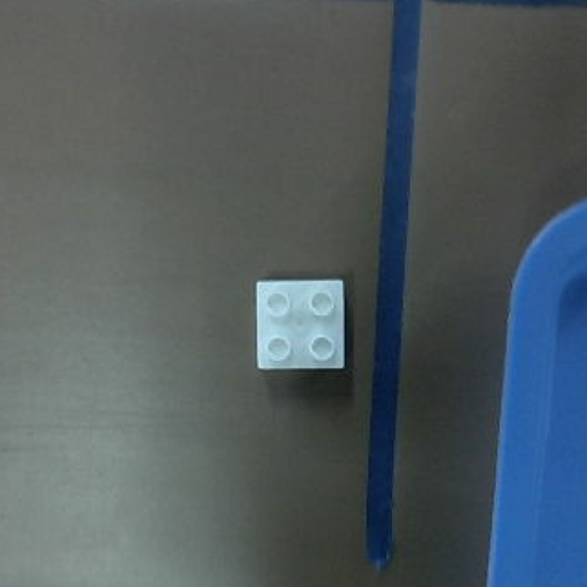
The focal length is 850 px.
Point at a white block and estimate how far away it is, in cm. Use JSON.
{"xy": [299, 310], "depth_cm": 31.7}
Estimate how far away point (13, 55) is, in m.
0.32
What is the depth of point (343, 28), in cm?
31.6
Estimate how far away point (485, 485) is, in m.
0.34
